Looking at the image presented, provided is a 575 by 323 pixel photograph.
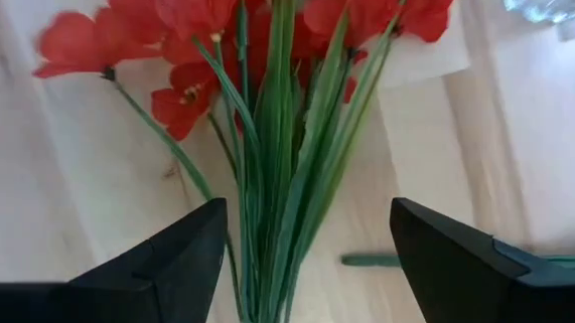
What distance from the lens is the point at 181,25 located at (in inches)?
4.29

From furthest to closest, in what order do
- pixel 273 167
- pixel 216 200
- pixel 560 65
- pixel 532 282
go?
pixel 560 65
pixel 273 167
pixel 216 200
pixel 532 282

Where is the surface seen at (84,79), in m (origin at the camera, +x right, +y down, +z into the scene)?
(-0.082, -0.033, 0.130)

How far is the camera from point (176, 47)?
0.117 m

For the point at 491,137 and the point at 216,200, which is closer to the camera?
the point at 216,200

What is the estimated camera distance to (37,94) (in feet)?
0.423

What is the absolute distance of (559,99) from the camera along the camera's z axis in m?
0.148

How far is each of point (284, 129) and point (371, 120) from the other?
0.138ft

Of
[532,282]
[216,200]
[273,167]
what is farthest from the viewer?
[273,167]

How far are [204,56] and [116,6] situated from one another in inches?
1.35

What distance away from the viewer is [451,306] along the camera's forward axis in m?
0.076

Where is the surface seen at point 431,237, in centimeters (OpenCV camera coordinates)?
(3.7, 2.0, 8.3)

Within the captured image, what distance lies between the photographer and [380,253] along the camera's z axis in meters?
0.149

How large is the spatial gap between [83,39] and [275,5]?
70mm

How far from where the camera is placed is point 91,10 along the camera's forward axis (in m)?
0.127

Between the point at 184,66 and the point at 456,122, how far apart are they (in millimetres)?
119

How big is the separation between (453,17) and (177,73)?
11.9cm

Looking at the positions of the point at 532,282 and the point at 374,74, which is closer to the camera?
the point at 532,282

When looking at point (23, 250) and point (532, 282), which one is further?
point (23, 250)

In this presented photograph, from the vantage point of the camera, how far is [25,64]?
0.127 metres

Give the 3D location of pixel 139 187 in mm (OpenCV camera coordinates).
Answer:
(-62, 11, 137)

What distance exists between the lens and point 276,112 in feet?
0.404

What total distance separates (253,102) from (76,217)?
0.089m
